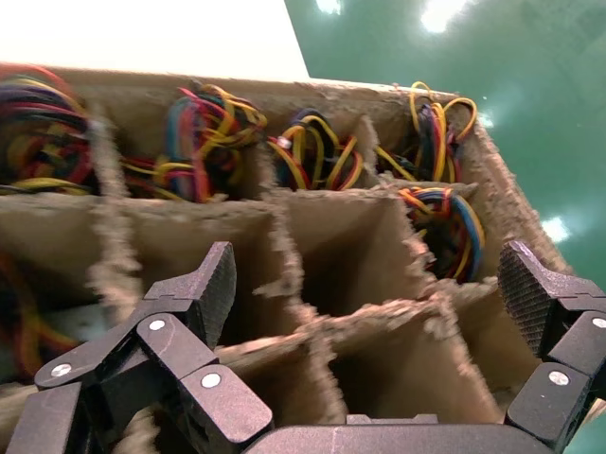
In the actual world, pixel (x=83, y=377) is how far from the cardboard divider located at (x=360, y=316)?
184 millimeters

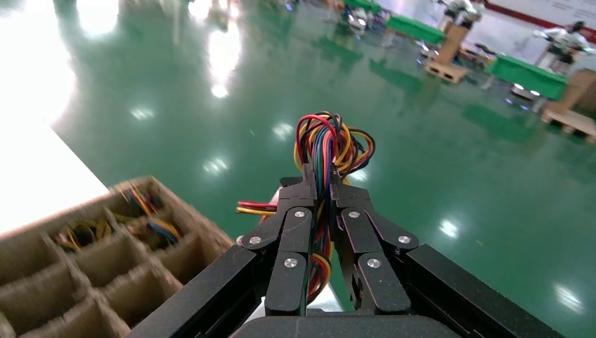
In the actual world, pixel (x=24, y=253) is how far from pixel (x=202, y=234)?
265 millimeters

